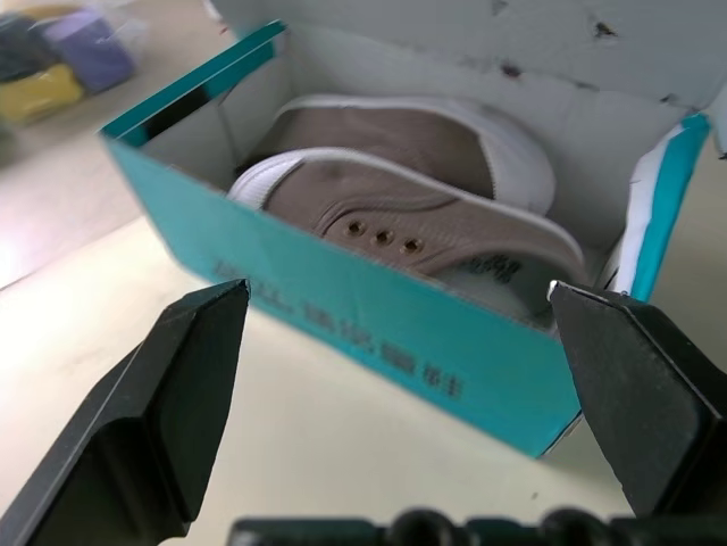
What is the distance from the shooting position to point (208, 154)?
25.4cm

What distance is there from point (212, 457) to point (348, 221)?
129 millimetres

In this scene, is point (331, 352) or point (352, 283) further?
point (331, 352)

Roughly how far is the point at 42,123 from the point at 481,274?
41.3 cm

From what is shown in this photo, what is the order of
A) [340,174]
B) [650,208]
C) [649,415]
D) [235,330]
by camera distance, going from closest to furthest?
[649,415], [235,330], [650,208], [340,174]

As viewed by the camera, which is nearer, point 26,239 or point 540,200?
point 540,200

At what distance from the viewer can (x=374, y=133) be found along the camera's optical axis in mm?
243

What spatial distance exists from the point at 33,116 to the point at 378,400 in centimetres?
39.6

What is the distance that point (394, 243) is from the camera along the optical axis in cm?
18.3

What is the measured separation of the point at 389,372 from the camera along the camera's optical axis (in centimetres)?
19.9

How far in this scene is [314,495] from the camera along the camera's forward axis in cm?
18.0

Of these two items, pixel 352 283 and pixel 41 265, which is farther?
pixel 41 265

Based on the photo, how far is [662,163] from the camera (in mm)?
163

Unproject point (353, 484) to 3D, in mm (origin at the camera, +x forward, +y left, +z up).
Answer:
(181, 4, -85)

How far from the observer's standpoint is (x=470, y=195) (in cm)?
19.8

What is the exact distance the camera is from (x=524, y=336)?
0.123 m

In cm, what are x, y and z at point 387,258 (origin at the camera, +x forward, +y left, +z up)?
(17.8, -1.0, 0.7)

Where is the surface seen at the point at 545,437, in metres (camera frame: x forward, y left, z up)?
(0.161, -0.066, -0.059)

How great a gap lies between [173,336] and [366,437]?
13.8 centimetres

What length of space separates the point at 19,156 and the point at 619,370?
44.7 cm

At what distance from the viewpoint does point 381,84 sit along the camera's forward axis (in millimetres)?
263

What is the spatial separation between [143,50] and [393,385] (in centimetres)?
45.0

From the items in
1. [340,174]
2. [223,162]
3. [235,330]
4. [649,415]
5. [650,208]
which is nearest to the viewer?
[649,415]
